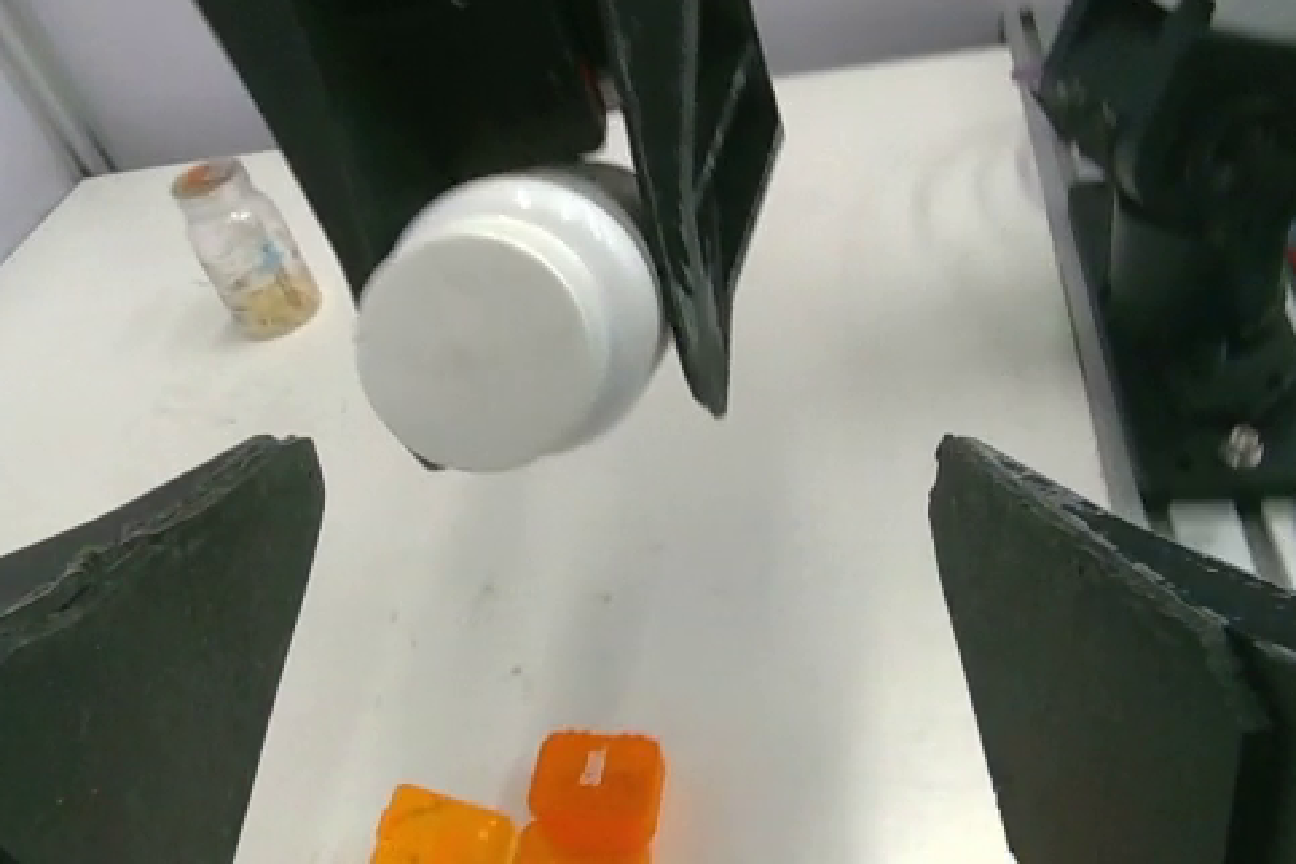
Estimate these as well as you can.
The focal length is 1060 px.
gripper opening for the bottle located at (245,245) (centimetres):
4.7
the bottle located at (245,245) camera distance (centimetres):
56.5
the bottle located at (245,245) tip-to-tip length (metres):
0.100
